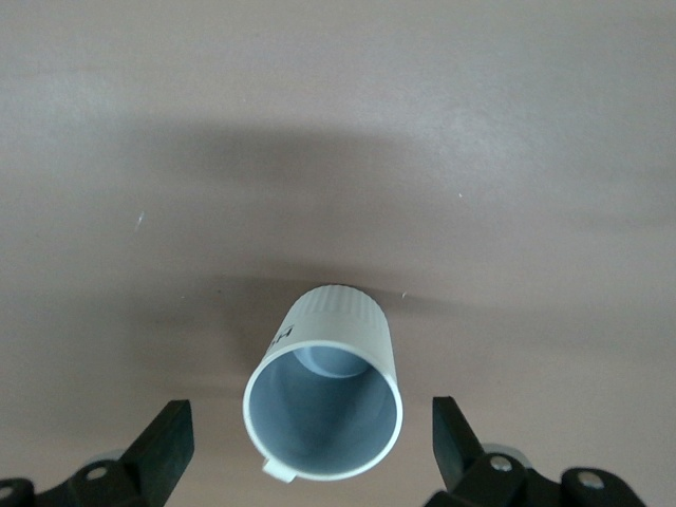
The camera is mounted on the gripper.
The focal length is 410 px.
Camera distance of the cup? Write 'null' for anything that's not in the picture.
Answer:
It's 29.2 centimetres away.
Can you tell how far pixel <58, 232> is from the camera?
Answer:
30.1 centimetres or so.
